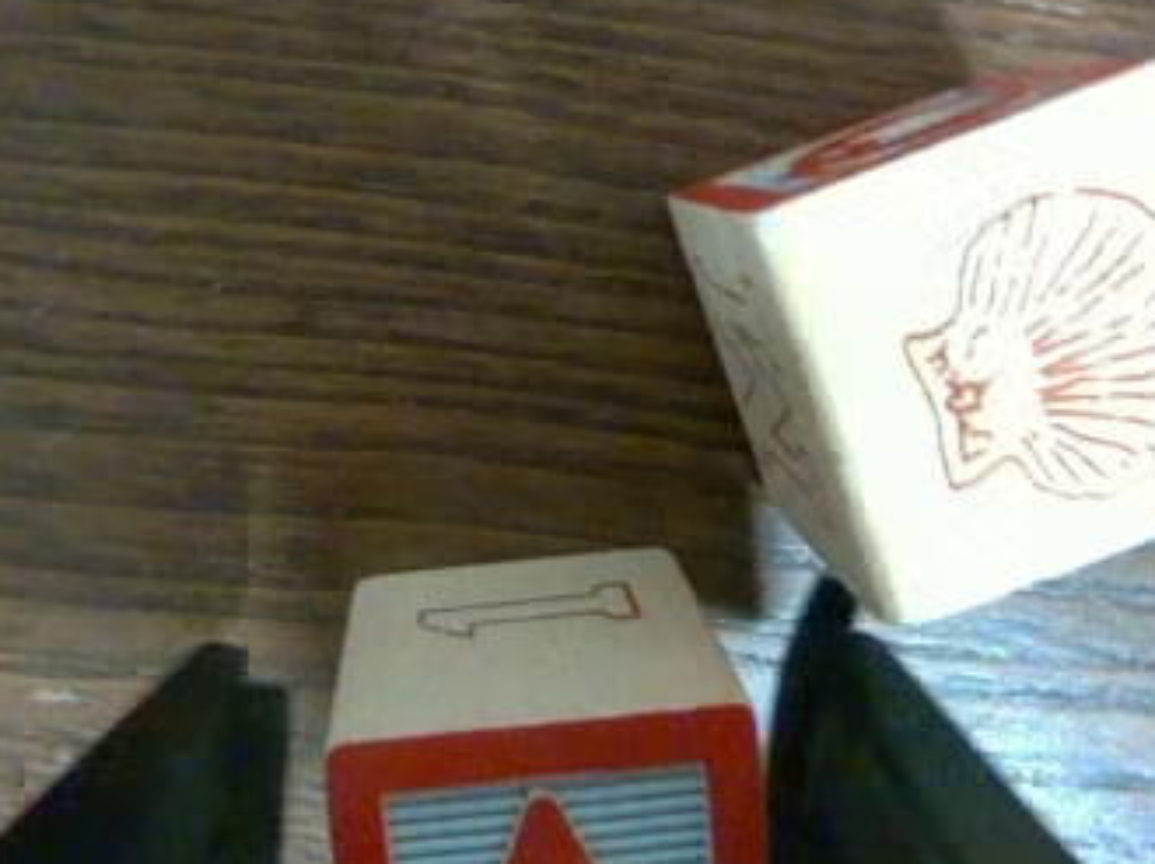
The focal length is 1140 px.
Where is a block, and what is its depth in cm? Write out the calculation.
Pixel: (547, 732)
Opposite edges: (330, 738), (757, 738)
Size in the image = 757 - 330 = 427 px
Physical size: about 2.9 cm
Depth = focal length * physical size / size in the image = 1140 * 2.9 / 427 = 7.7 cm
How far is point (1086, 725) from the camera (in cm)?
11.2
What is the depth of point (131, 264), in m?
0.106
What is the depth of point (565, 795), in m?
0.077
